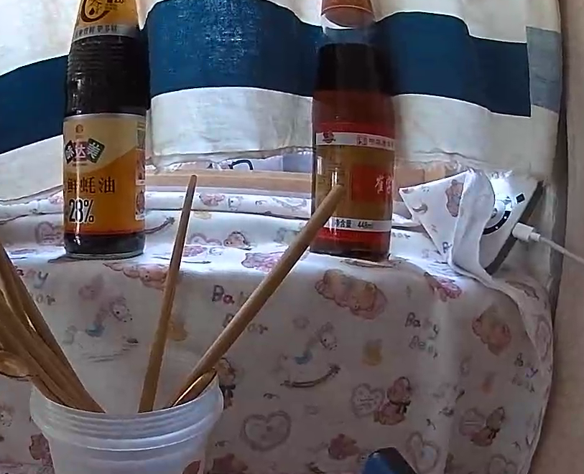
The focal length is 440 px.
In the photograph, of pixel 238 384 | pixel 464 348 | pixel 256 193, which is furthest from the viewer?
pixel 256 193

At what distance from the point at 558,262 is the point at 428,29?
199 mm

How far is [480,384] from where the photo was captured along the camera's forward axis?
1.008 feet

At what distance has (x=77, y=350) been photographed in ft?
0.792

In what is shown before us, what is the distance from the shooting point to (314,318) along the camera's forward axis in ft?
0.903

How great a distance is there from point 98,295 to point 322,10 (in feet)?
0.902

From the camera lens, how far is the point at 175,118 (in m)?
0.259

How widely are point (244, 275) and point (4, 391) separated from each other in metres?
0.181

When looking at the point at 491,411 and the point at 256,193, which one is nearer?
the point at 491,411

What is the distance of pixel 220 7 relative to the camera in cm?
24.9

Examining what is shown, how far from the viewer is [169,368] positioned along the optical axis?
237 millimetres

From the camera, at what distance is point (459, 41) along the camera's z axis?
0.296 m

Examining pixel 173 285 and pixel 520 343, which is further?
pixel 520 343

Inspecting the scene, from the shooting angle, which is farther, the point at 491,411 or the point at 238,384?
the point at 491,411

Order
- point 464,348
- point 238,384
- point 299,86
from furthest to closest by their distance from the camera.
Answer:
point 299,86 → point 464,348 → point 238,384

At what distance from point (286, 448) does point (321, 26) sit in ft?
1.048

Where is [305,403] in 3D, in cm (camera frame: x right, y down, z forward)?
(1.2, 11.0, 28.1)

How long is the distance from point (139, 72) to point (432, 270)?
9.91 inches

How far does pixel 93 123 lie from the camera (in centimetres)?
26.5

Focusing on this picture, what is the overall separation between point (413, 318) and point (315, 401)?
8.8 cm

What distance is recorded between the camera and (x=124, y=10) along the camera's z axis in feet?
0.880

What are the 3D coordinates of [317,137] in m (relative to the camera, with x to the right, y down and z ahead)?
(0.021, -0.074, 0.325)

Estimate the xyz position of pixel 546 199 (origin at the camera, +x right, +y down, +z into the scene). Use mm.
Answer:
(211, -40, 320)
